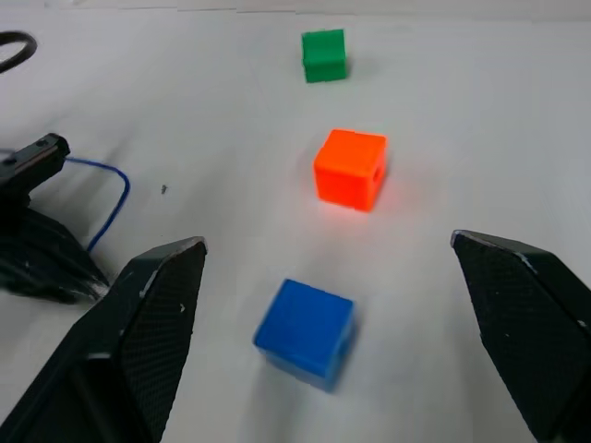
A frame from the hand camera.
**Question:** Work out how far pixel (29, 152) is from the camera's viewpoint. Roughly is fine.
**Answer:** 7 inches

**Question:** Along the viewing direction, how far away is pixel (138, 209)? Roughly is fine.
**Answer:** 9 inches

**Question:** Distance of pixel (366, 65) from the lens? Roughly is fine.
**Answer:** 11 inches

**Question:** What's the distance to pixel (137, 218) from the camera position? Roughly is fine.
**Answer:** 8 inches

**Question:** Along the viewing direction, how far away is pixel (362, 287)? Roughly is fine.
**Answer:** 6 inches

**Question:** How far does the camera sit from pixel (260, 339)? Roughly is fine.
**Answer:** 5 inches

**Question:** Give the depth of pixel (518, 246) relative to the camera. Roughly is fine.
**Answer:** 3 inches

